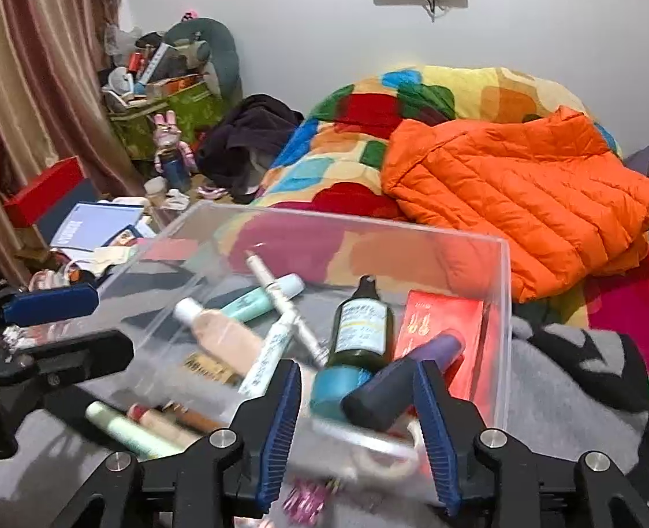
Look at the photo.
> which is nearer, the surface at x=358, y=466 or the surface at x=517, y=72
Tell me briefly.
Closer: the surface at x=358, y=466
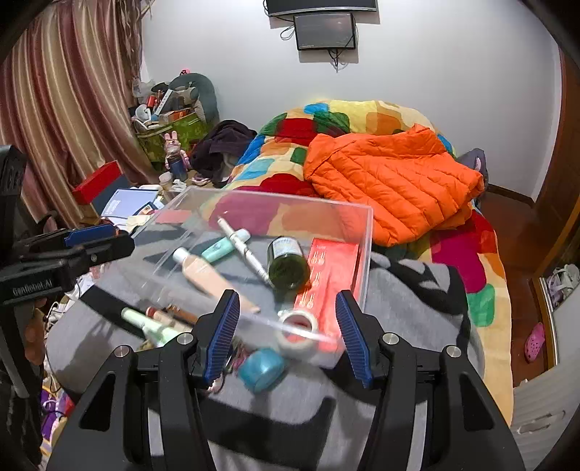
> which is nearer, the surface at x=230, y=105 or the surface at x=206, y=210
Tell me briefly.
Closer: the surface at x=206, y=210
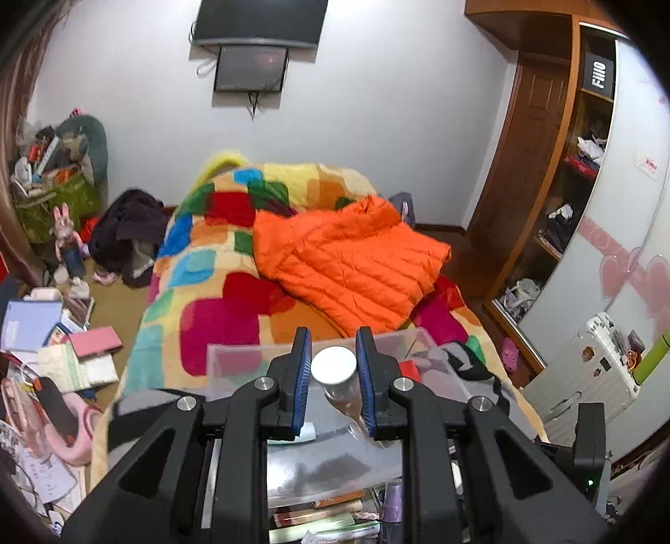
> which is nearer, the surface at x=516, y=309 or the surface at x=439, y=211
Tell me briefly.
Closer: the surface at x=516, y=309
